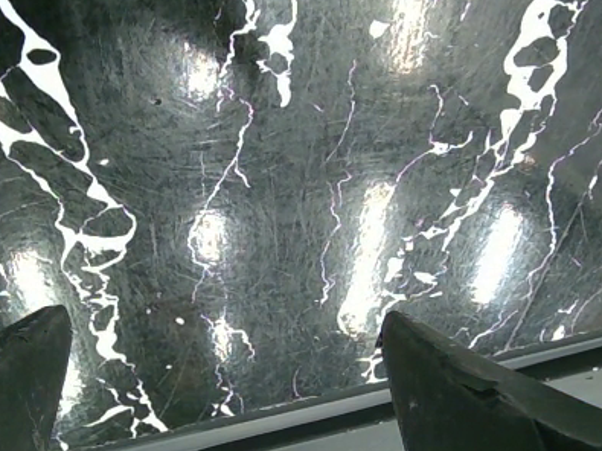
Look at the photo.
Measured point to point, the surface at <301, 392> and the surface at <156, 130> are 17.5 cm apart.
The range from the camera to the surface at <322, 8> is 17.2 cm.
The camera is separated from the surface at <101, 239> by 19.8 cm.
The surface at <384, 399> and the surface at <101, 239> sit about 20.6 cm from each other.
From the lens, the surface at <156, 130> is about 17.9 cm away.
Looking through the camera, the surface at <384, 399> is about 34.1 cm away.
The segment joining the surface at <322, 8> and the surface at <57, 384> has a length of 12.4 cm.
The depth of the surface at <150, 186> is 19.1 cm.
